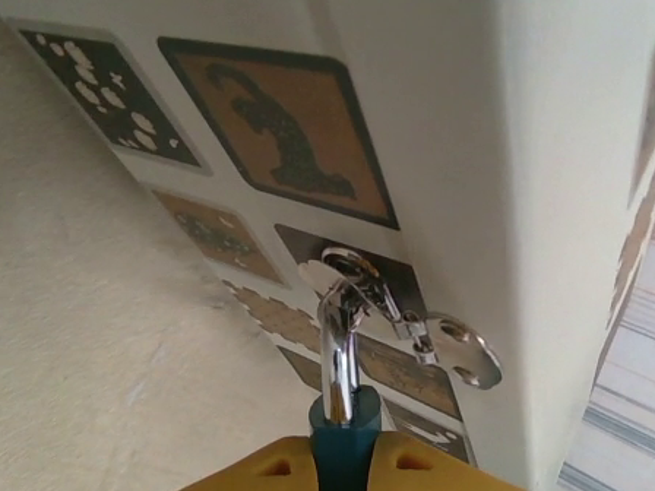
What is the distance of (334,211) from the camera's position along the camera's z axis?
0.08m

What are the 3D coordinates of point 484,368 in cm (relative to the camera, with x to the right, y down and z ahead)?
(2.5, 1.9, 8.8)

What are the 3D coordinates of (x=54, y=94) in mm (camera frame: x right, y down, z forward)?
(-55, -30, 115)

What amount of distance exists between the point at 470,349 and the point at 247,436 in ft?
0.48

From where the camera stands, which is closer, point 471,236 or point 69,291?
point 471,236

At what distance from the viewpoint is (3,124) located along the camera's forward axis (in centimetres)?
11.0

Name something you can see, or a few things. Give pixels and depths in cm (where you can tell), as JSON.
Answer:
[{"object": "blue padlock", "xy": [345, 421], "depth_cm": 8.1}, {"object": "silver key", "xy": [467, 352], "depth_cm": 8.8}, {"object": "white box", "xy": [518, 129]}]

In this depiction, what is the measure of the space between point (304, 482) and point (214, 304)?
0.10 m

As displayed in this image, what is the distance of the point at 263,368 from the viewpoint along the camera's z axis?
0.670 feet

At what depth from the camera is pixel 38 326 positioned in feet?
0.43

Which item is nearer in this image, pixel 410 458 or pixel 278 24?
pixel 278 24

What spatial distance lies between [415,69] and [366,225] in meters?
0.03

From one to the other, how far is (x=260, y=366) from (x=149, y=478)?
2.01 inches

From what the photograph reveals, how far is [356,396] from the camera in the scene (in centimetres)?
8.3

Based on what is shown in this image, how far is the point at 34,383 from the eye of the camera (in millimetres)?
134

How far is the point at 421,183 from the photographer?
0.06m

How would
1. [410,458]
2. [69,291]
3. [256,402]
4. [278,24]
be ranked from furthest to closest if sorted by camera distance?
[256,402]
[69,291]
[410,458]
[278,24]

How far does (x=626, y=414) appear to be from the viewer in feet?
2.01
